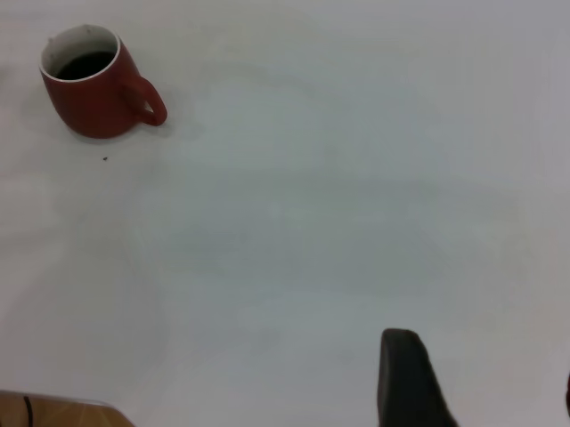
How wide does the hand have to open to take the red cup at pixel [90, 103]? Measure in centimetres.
It's about 8 centimetres across.

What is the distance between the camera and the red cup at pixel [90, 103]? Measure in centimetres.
Depth: 48 centimetres.

